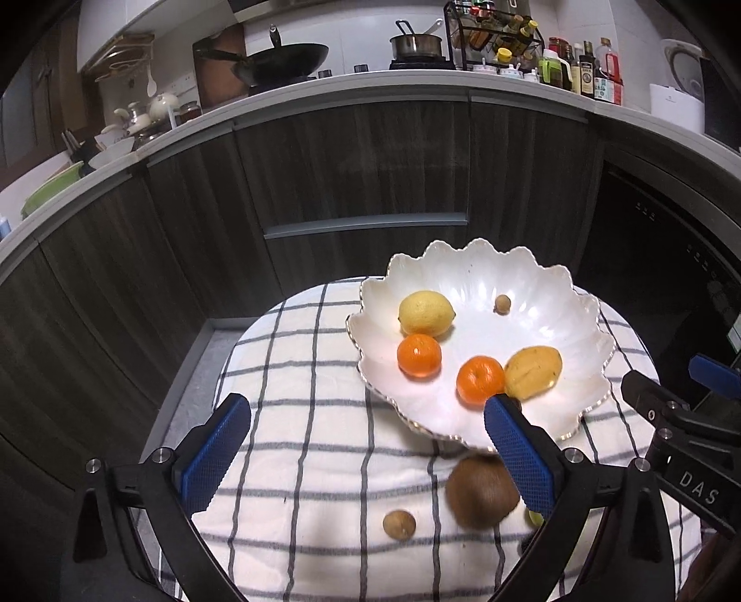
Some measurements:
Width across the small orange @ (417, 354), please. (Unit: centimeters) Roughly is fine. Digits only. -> 5
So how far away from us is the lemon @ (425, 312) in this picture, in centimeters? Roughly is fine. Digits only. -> 30
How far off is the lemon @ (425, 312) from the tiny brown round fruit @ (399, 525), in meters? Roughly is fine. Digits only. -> 0.21
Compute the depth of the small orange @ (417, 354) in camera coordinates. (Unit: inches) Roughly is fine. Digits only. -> 11
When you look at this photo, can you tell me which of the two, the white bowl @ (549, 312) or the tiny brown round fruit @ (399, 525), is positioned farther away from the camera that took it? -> white bowl
